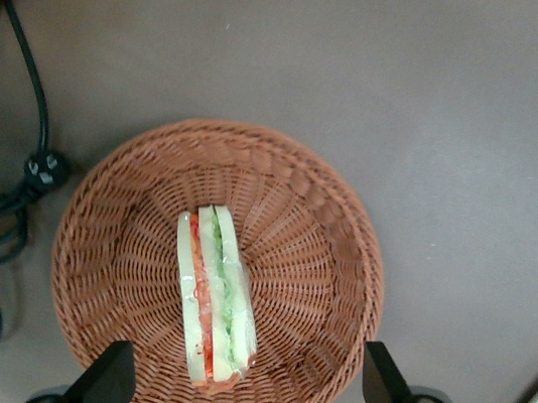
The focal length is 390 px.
- How far would the fingers have to move in a straight line to touch the basket @ <308, 243>?
A. 14.5 centimetres
B. 31.4 centimetres
C. 21.4 centimetres
- C
- distance gripper fingertips→the sandwich @ <216, 302>?
A. 8.2 centimetres
B. 24.3 centimetres
C. 14.1 centimetres
D. 41.9 centimetres
- C
